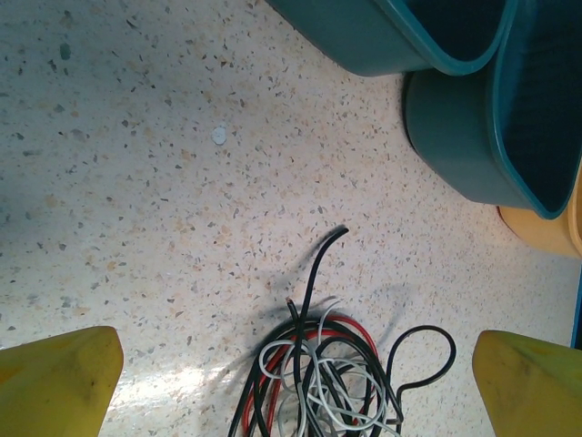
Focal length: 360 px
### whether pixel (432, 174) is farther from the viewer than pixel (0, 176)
yes

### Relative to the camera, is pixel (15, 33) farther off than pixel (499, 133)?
no

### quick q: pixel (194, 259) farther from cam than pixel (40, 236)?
yes

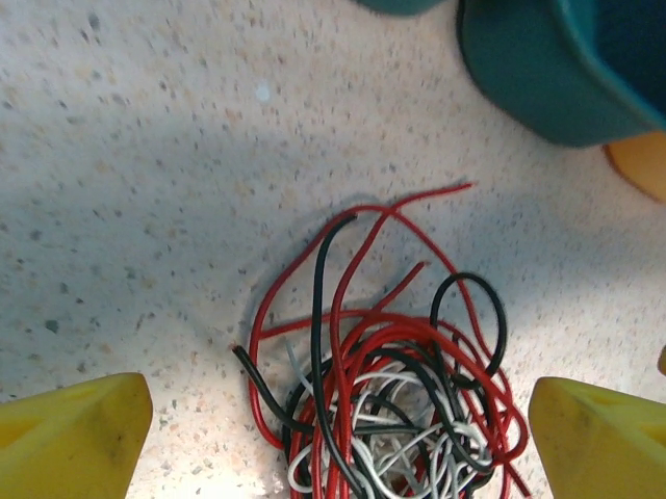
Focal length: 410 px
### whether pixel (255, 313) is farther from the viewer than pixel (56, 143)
yes

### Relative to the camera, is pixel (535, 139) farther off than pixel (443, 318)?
yes

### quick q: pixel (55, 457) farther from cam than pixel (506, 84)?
no

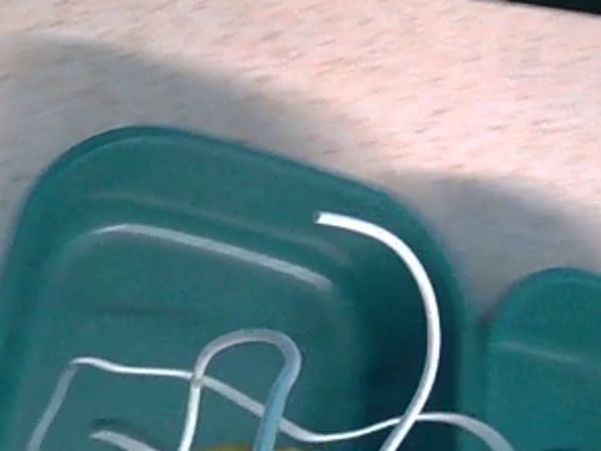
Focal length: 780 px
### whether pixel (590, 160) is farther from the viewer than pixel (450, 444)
yes

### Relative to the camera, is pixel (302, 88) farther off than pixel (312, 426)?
yes

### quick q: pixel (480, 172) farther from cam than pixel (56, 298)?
yes

